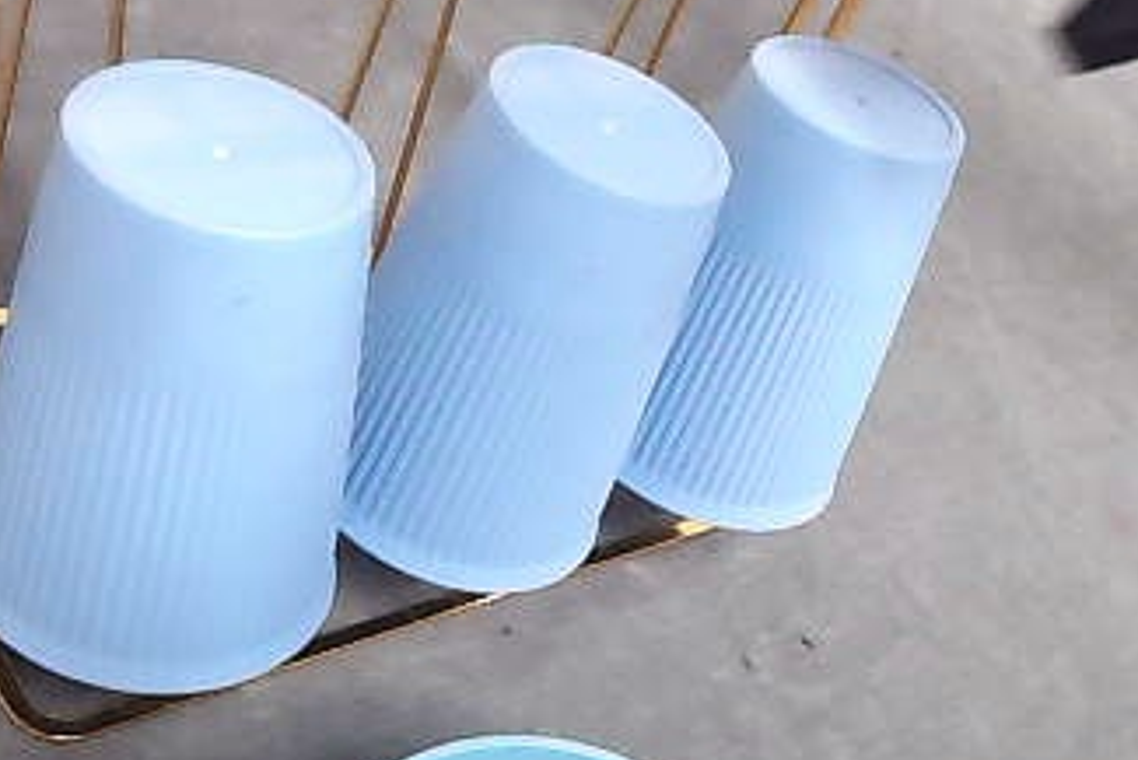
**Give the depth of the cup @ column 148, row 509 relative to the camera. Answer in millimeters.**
299 millimeters.

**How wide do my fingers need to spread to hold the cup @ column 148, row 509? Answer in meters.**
0.064 meters.

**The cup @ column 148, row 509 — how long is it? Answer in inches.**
4.9 inches.

